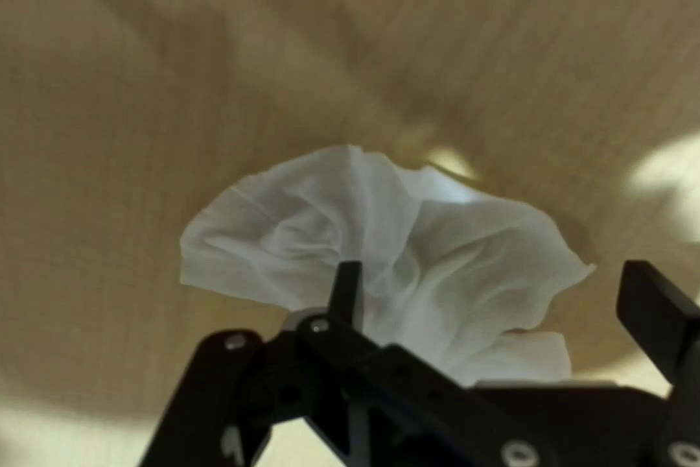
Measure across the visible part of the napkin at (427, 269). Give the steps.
Actual size ≈ 12.9 cm
Endpoints: (219, 194), (546, 312)
Apparent size = √((546 - 219)² + (312 - 194)²) = 348 px
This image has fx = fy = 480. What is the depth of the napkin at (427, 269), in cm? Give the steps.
Depth = focal length · actual size / apparent size = 480 · 12.9 / 348 = 17.8 cm
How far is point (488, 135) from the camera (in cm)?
14.6
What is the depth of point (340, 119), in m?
0.144
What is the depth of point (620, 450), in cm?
8.1
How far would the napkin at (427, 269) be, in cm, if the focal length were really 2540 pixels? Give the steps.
Depth = focal length · actual size / apparent size = 2540 · 12.9 / 348 = 94.2 cm
